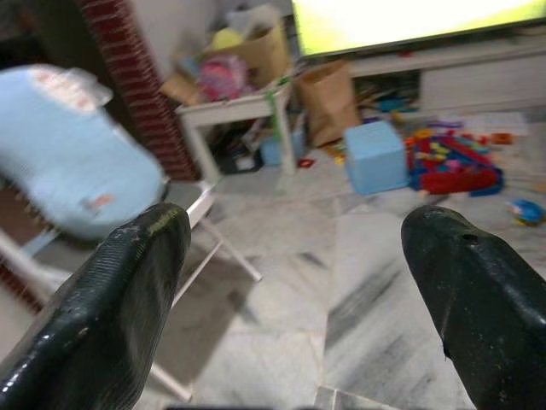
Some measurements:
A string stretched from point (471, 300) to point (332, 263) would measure 43.3 in.
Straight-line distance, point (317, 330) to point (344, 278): 7.6 in.
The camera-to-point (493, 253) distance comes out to 2.7 in.
